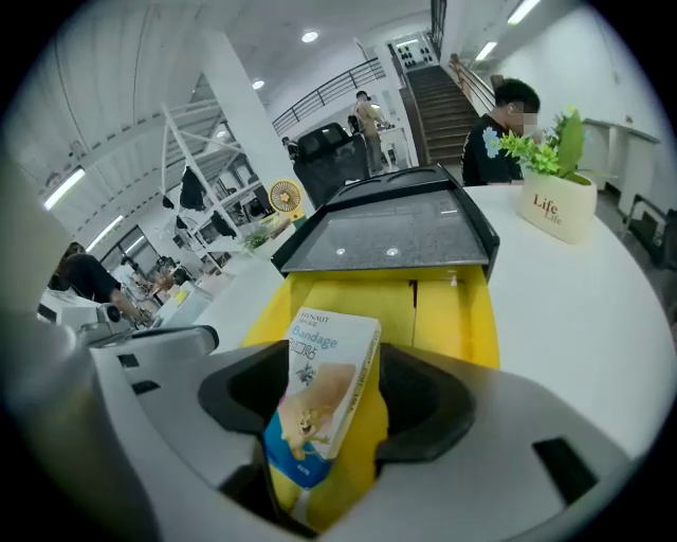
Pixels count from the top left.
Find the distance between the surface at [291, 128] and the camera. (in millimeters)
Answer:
6054 millimeters from the camera.
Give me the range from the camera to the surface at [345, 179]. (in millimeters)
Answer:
Maybe 1011 millimeters.
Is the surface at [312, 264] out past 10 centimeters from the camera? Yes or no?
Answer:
Yes
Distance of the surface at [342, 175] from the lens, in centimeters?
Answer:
Depth: 100 centimeters.
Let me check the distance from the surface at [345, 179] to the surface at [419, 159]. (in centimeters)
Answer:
197 centimeters or so.
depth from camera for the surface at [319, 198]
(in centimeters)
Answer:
About 110 centimeters.
